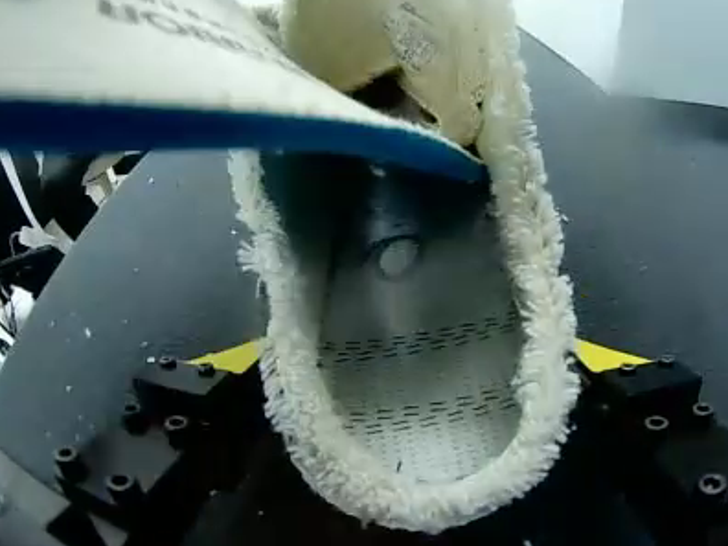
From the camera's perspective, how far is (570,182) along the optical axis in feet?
0.593

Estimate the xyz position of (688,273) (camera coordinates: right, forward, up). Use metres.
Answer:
(0.140, 0.126, -0.007)

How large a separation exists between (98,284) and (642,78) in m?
0.424

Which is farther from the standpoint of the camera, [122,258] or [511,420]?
[122,258]

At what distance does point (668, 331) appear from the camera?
11.1 centimetres

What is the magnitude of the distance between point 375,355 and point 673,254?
0.140 metres

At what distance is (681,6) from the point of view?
182 millimetres

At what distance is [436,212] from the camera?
0.155 meters

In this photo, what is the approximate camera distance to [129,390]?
4.83 inches

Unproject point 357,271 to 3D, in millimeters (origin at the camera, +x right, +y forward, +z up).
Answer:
(-2, 140, 1)

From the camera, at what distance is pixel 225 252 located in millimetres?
170

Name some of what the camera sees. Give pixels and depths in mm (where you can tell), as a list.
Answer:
- fleecy heel collar [530, 320]: 74 mm
- lifted insole [70, 26]

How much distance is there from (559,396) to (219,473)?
0.074 metres

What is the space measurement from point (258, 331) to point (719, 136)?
351mm

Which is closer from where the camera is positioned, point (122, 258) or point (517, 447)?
point (517, 447)

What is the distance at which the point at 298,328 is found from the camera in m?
0.079

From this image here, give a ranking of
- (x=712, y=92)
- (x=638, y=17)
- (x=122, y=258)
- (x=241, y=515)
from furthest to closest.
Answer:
(x=712, y=92)
(x=638, y=17)
(x=122, y=258)
(x=241, y=515)

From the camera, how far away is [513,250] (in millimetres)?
80
